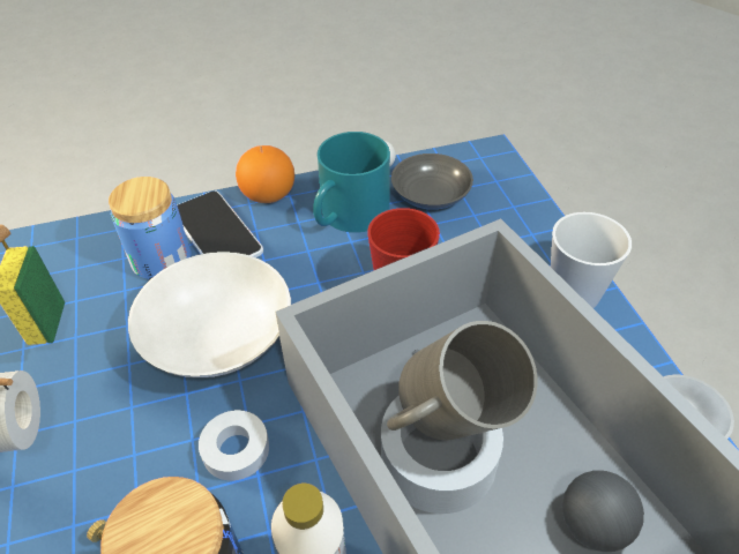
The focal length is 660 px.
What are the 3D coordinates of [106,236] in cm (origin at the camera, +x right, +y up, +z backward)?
(-34.5, 5.4, -87.0)

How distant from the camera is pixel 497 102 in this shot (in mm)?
2597

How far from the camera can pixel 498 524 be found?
1.965 ft

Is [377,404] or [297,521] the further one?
[377,404]

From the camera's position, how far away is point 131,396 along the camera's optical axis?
0.701 m

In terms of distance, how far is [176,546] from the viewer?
456 mm

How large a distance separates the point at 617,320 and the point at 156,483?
1.734 ft

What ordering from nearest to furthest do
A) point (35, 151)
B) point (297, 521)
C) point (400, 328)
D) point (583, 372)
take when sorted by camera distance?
point (297, 521), point (583, 372), point (400, 328), point (35, 151)

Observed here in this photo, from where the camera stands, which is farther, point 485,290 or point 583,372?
point 485,290

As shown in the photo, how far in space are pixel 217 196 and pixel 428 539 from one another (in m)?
0.583

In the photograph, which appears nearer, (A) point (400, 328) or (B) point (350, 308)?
(B) point (350, 308)

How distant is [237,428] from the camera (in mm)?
659

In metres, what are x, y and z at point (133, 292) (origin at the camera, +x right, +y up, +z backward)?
(-0.285, -0.019, -0.802)

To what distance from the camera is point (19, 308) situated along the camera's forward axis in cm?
64.5

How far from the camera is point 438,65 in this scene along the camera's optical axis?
279.4cm

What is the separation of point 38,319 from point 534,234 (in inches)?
23.06

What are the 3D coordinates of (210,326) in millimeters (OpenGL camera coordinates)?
(-182, -56, -759)

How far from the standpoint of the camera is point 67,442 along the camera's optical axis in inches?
26.20

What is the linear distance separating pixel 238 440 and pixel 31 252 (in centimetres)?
27.7

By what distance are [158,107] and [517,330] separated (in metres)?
2.242

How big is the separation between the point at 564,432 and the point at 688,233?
65.15 inches

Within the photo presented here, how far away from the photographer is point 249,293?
0.779 m

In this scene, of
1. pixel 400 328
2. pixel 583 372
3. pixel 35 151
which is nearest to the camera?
pixel 583 372
